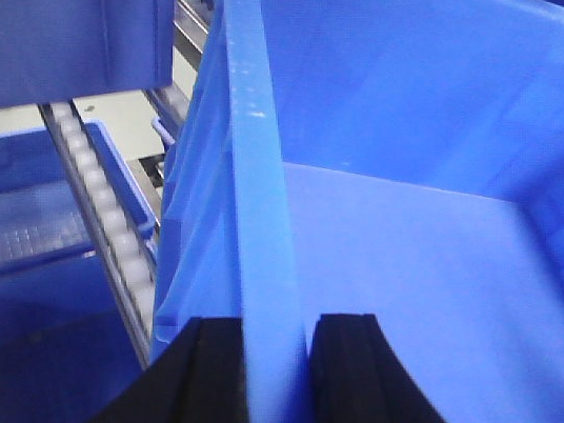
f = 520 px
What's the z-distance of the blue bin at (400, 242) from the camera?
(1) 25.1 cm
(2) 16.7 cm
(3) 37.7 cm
3
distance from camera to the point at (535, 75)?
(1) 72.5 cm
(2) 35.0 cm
2
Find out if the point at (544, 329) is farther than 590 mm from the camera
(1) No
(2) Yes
1
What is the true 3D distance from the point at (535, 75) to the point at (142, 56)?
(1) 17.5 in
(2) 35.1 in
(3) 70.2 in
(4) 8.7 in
1
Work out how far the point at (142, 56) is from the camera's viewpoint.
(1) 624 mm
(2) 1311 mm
1
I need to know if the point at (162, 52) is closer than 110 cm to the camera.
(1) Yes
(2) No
1
